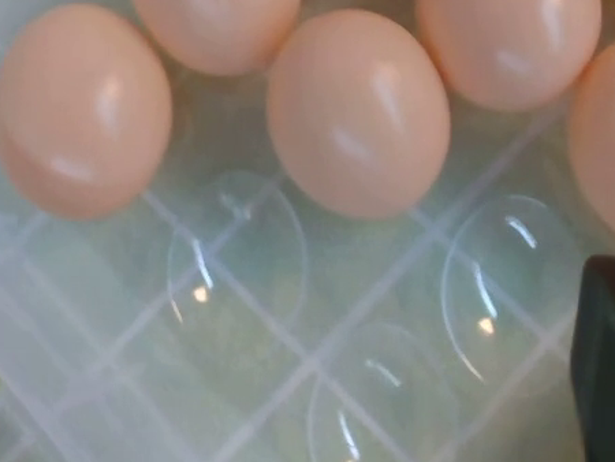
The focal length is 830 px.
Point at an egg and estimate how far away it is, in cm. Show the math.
Position in the image: (358, 111)
Opposite edges: (358, 10), (358, 218)
Span in the image = 218 - 10 = 208 px
True span ≈ 4.7 cm
Depth = focal length × true span / span in the image = 830 × 4.7 / 208 = 18.8 cm
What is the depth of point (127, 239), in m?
0.23
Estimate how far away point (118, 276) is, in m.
0.22
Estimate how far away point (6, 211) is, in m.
0.23
